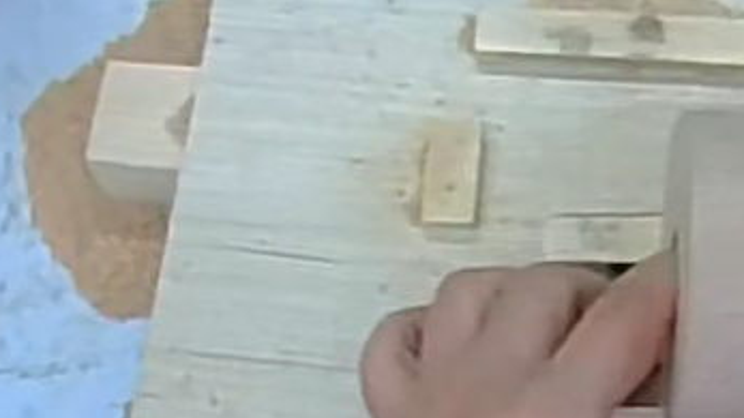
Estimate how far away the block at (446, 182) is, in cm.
39.4
